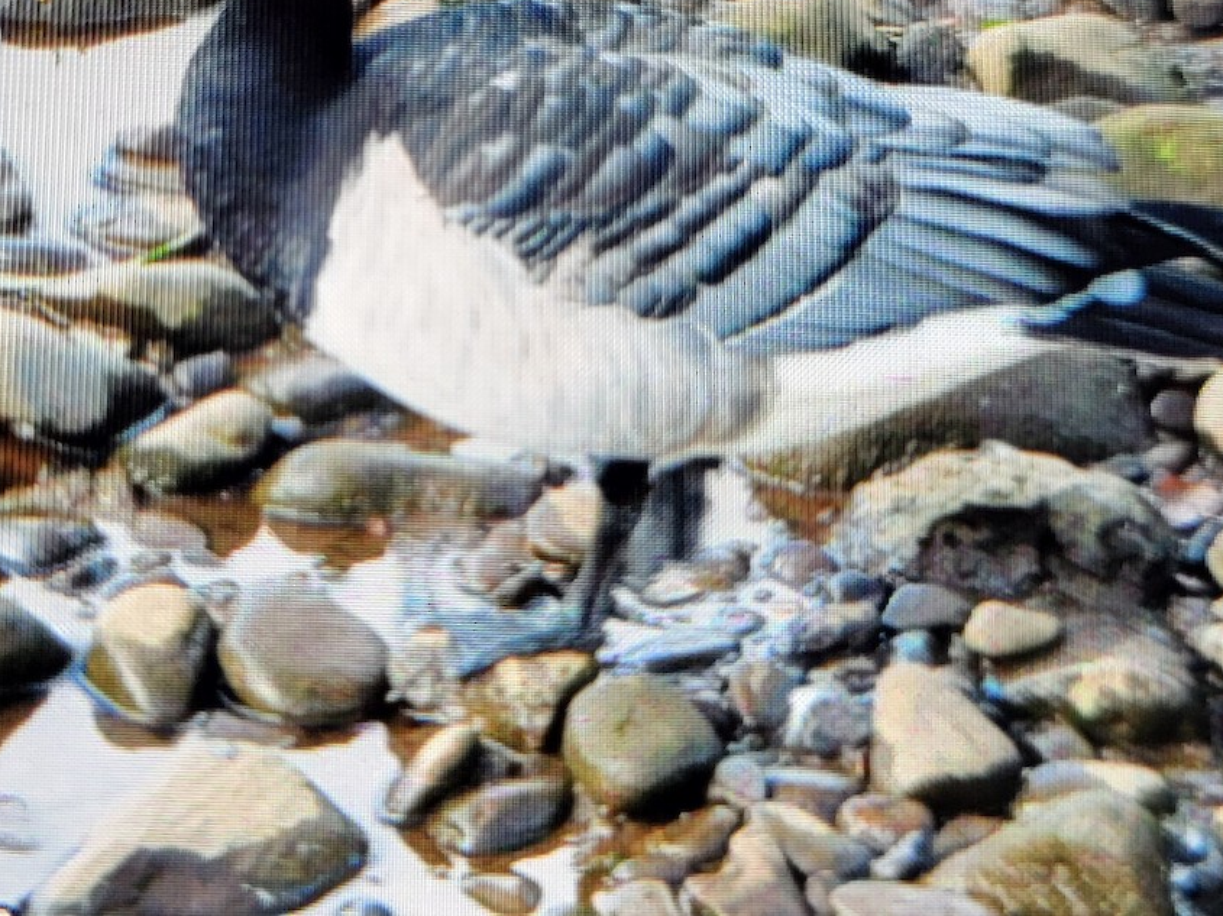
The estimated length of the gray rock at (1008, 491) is 13.8 cm.
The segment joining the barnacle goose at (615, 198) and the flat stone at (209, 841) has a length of 31.2 cm.
